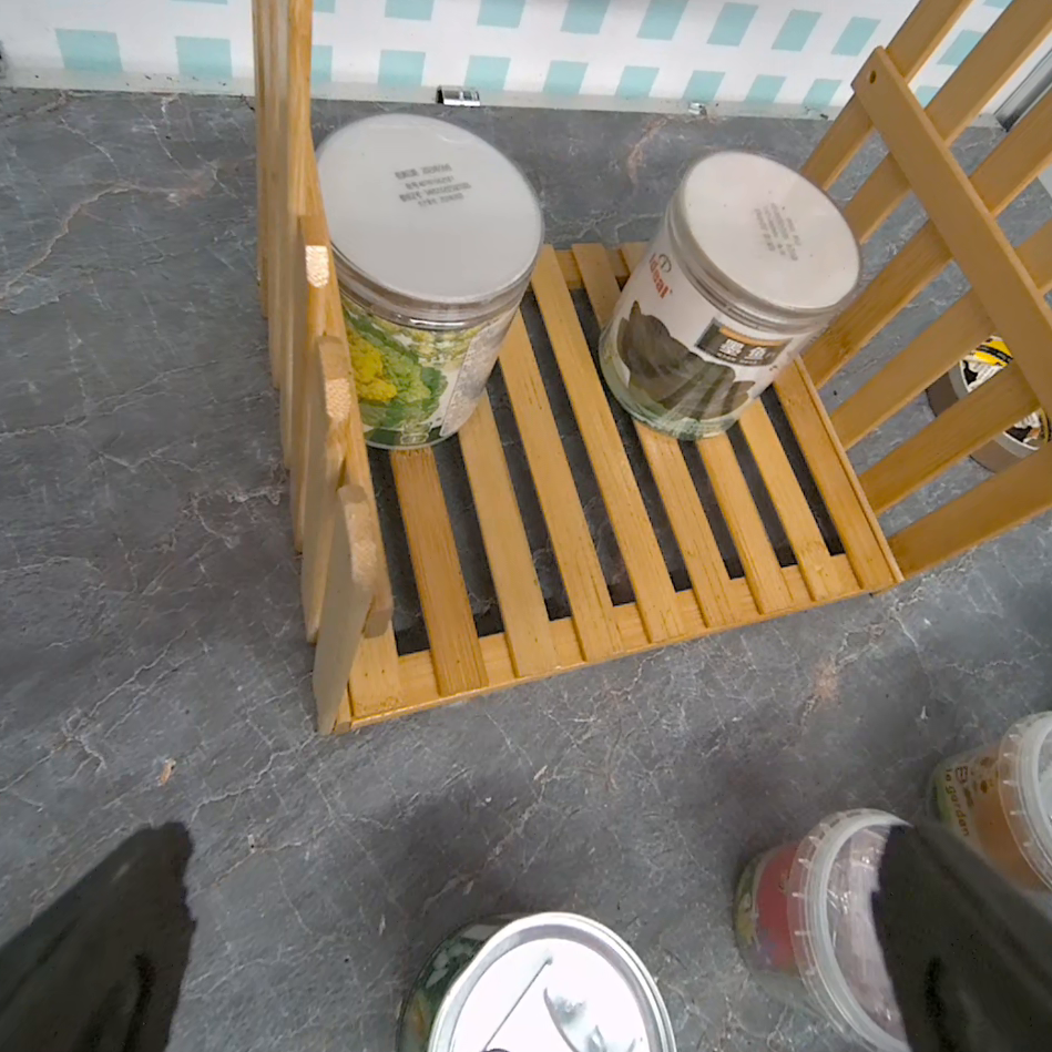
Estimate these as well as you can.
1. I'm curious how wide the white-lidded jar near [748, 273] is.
About 7.5 centimetres.
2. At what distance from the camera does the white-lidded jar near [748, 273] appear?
It's roughly 29.7 centimetres from the lens.
